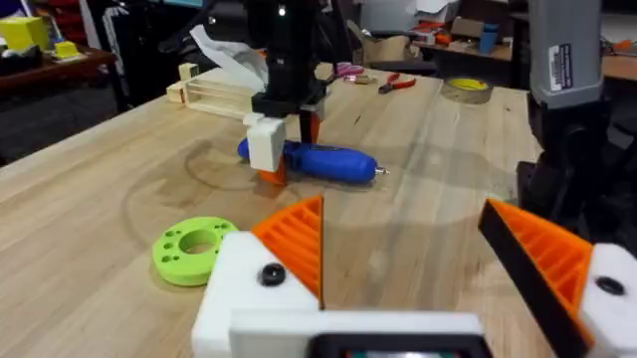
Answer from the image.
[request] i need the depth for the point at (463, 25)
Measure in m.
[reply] 2.182 m.
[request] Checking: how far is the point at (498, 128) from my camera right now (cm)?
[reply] 67.4 cm.
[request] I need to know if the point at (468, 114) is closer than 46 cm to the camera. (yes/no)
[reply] No.
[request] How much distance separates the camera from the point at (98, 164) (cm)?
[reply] 53.8 cm.
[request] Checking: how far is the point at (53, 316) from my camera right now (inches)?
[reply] 12.7 in.
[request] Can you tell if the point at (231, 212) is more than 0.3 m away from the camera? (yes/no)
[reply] Yes.
